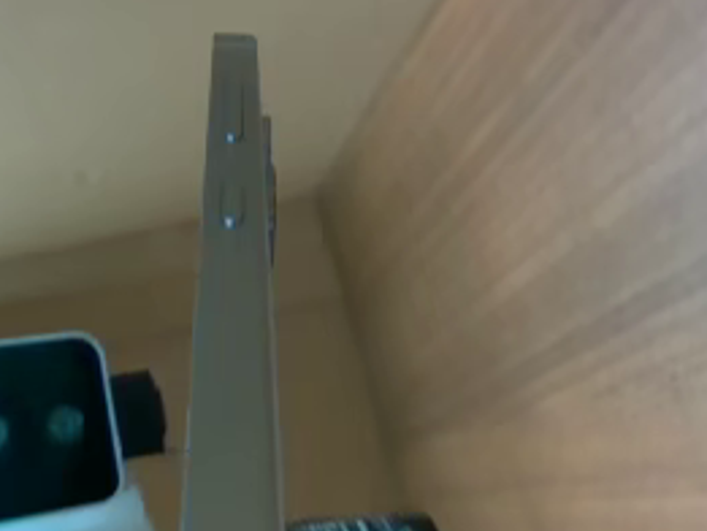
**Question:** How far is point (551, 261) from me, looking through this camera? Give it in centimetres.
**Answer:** 56.6 centimetres

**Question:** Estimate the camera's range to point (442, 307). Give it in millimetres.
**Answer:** 728 millimetres

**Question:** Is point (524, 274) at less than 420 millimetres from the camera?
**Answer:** no

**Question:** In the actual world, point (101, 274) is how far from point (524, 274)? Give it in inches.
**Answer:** 19.8 inches

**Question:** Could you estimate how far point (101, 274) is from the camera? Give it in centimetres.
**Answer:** 92.7 centimetres

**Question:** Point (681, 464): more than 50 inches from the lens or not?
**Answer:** no

